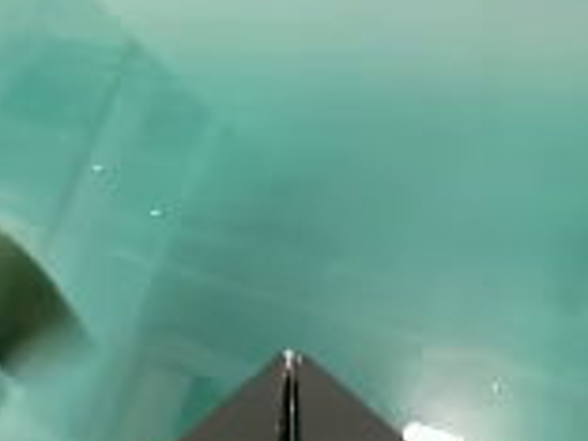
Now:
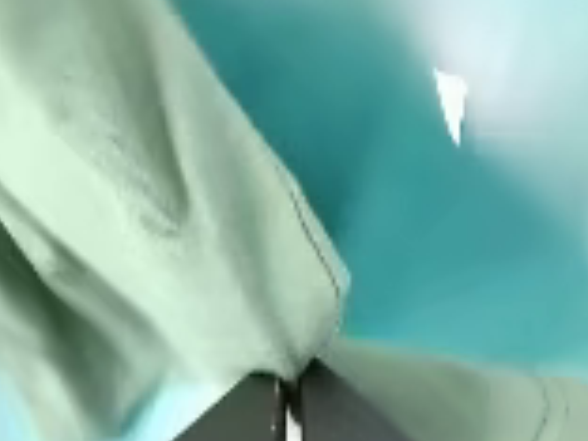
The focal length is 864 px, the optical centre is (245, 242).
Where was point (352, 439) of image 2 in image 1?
on the gripper
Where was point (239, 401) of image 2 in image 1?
on the gripper
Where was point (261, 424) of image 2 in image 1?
on the gripper
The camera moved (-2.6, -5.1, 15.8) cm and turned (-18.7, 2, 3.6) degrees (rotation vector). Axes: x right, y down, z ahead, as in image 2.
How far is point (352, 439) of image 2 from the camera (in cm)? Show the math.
Match in image 1: it moves with the camera, so can't triangulate
Estimated depth ≈ 12.6 cm
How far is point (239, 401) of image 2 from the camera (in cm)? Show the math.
Match in image 1: it moves with the camera, so can't triangulate
Estimated depth ≈ 14.4 cm
